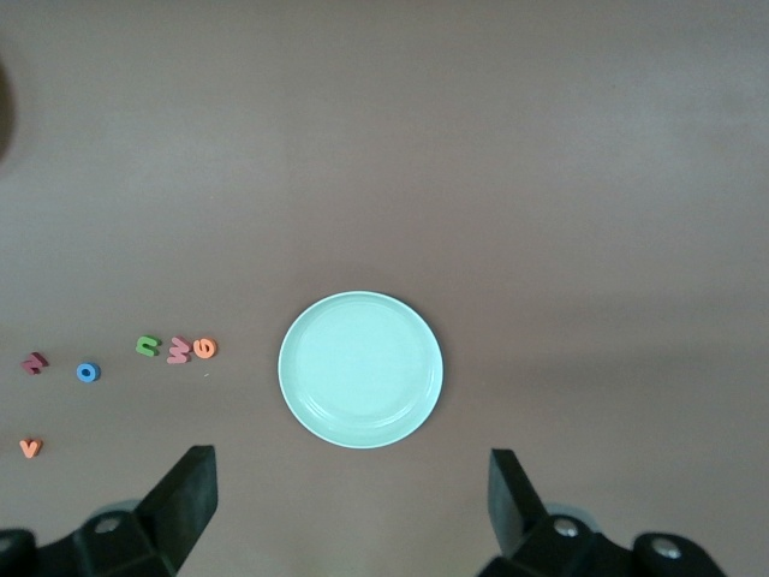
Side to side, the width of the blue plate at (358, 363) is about 19.8 centimeters.
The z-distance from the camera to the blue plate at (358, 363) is 57.9 centimeters.
